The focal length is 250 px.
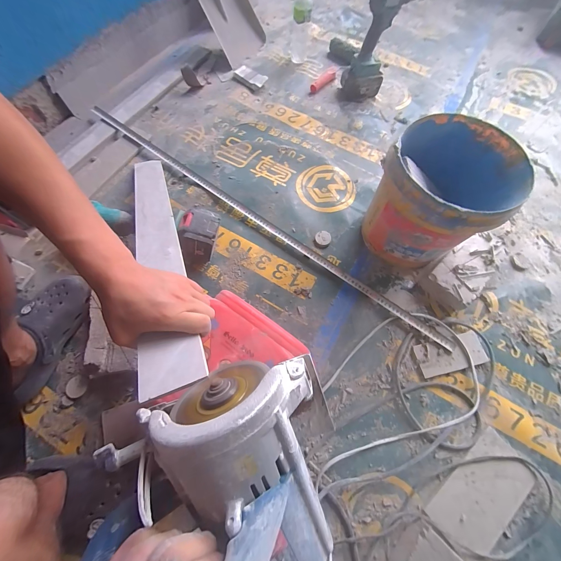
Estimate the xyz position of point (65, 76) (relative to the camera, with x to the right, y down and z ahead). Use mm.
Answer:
(-600, -568, 708)

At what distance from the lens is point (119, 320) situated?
28.2 centimetres

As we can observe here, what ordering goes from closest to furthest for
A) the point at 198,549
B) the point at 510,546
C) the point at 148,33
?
the point at 198,549
the point at 510,546
the point at 148,33

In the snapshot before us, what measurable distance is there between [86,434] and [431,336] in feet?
2.392

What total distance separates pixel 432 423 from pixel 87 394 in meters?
0.692

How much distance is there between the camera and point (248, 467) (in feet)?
0.589

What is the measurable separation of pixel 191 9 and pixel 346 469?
1.446m

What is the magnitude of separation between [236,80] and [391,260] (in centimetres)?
78.3

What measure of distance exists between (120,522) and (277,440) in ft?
0.462

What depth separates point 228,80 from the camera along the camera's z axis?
0.859m

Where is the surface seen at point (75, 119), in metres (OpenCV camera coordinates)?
(-0.631, -0.494, 0.780)

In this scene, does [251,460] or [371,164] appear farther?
[371,164]

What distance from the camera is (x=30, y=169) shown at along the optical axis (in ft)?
0.792

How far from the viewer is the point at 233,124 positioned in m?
0.799

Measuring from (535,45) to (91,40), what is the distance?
1.580 meters

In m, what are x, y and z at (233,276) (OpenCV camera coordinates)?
(-0.114, -0.009, 0.612)

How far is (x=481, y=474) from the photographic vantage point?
0.467m

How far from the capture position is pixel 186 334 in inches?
12.00

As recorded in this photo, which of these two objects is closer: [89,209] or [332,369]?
[89,209]

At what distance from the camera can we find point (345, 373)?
1.760 ft

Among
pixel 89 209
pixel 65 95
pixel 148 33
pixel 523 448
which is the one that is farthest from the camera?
pixel 148 33

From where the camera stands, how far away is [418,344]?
557 millimetres

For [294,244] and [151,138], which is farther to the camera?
[151,138]
